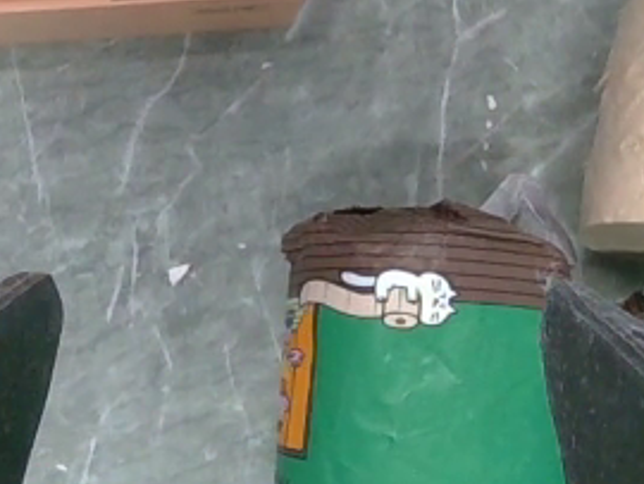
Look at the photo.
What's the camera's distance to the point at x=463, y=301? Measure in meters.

~0.328 m

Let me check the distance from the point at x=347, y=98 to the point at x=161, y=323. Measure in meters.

~0.133 m

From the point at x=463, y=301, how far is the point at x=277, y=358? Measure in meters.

~0.116 m

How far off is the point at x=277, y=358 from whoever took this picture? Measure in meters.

~0.416 m

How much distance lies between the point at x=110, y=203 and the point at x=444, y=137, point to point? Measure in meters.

~0.157 m

